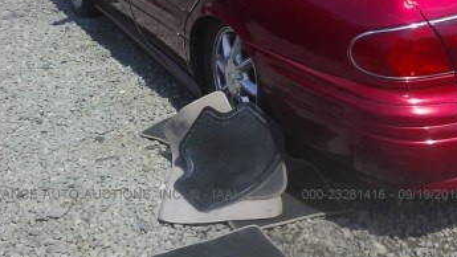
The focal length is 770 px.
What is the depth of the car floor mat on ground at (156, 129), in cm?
407.4
